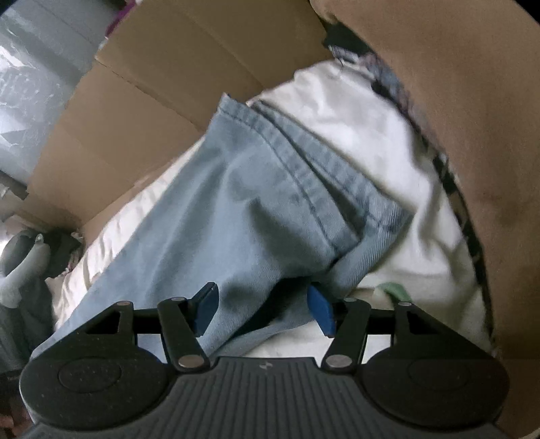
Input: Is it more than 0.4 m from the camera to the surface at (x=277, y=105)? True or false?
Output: False
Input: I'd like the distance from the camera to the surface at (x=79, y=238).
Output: 0.541 m
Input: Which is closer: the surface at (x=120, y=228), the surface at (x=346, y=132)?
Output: The surface at (x=346, y=132)
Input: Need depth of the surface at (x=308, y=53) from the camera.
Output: 0.230 m
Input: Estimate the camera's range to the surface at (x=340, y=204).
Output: 0.159 m
